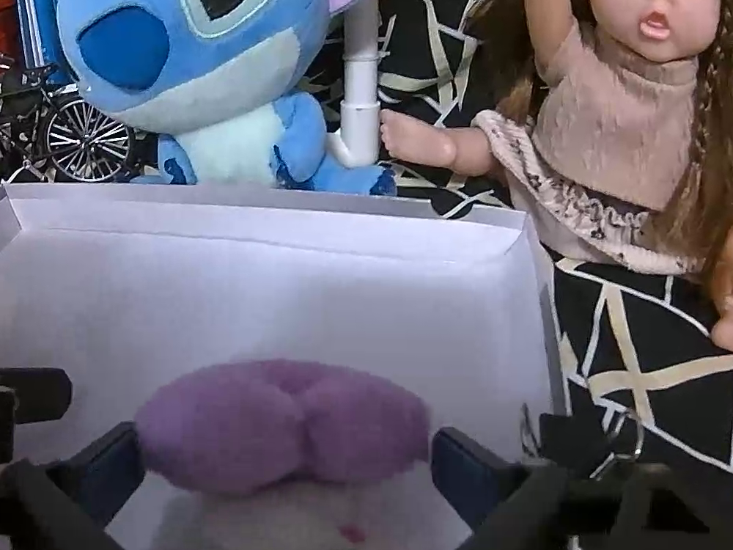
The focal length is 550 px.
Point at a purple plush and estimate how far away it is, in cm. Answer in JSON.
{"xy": [235, 427], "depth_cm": 12.5}
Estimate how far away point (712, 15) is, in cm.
15.9
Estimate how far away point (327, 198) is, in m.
0.25
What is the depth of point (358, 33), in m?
0.29
